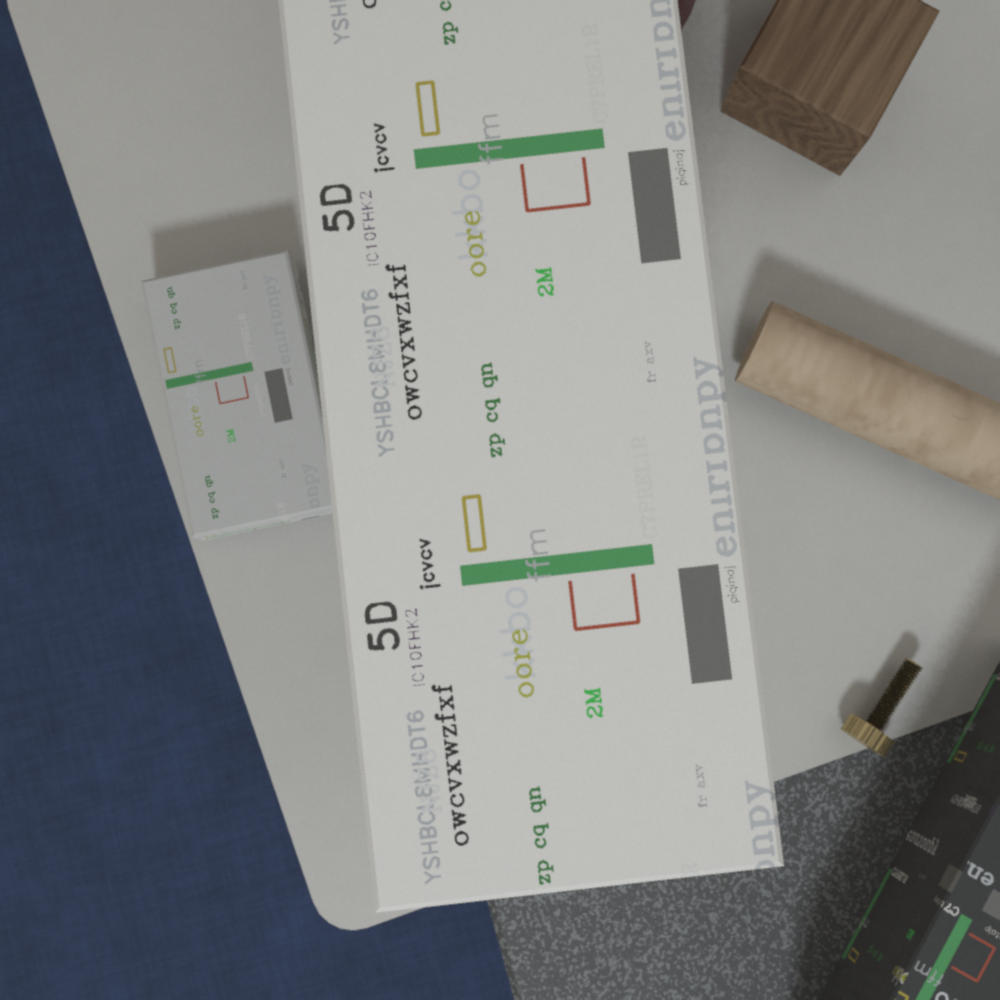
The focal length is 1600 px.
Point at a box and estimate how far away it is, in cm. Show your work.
Position in the image: (527, 447)
Edges: (327, 456), (727, 410)
Size in pixels = sqrt((727 - 327)^2 + (456 - 410)^2) = 403 px
True size ≈ 6.0 cm
Distance = focal length * true size / size in pixels = 1600 * 6.0 / 403 = 23.8 cm
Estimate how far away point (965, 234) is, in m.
0.46
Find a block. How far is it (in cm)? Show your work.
Position in the image: (827, 73)
Edges: (763, 24), (893, 95)
Size in pixels = sqrt((893 - 763)^2 + (95 - 24)^2) = 148 px
True size ≈ 4.0 cm
Distance = focal length * true size / size in pixels = 1600 * 4.0 / 148 = 43.2 cm
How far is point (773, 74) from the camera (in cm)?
42.5
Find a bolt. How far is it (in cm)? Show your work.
Position in the image: (882, 711)
Edges: (862, 743), (913, 662)
Size in pixels = sqrt((913 - 862)^2 + (743 - 662)^2) = 96 px
True size ≈ 2.8 cm
Distance = focal length * true size / size in pixels = 1600 * 2.8 / 96 = 46.7 cm
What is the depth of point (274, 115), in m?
0.46
